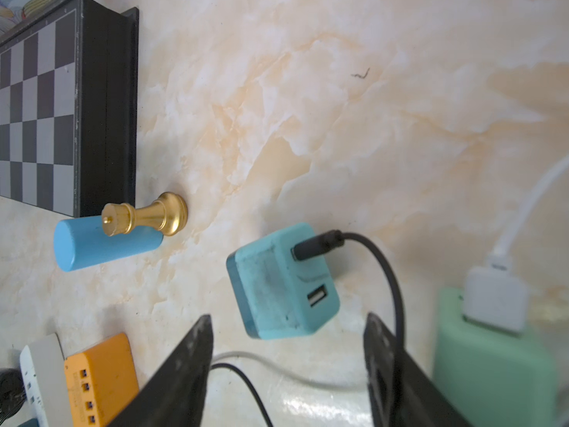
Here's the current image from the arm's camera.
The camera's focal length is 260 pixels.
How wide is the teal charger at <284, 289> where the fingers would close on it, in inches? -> 1.7
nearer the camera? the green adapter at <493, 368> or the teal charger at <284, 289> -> green adapter
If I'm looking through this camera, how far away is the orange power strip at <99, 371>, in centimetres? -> 20.1
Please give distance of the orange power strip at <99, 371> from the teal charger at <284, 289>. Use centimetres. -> 19.9
